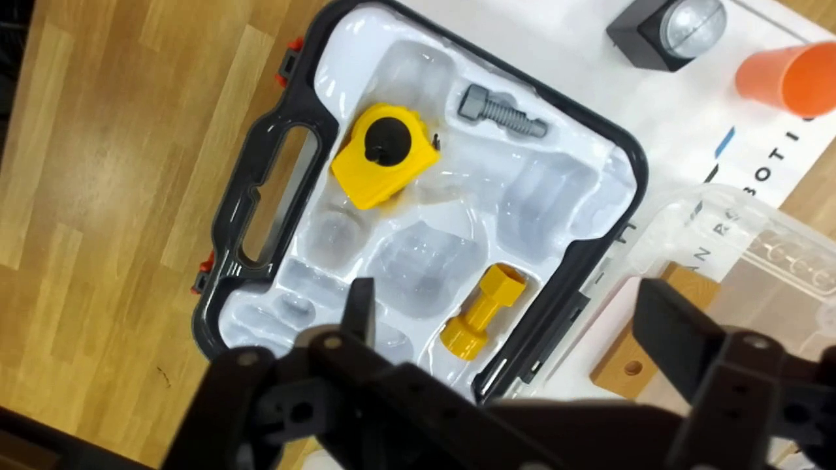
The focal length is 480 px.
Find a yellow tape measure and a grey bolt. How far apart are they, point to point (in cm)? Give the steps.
Yellow tape measure: pixel (355, 166), depth ≈ 29.8 cm
Grey bolt: pixel (499, 112), depth ≈ 27.2 cm
Difference across the image ≈ 8.9 cm
Depth difference = 29.8 - 27.2 = 2.6 cm
Straight-line distance = √(difference across the image² + depth difference²) = √(8.9² + 2.6²) = 9.3 cm
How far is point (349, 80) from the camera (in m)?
0.27
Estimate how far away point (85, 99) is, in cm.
44.4
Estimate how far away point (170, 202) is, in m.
0.47
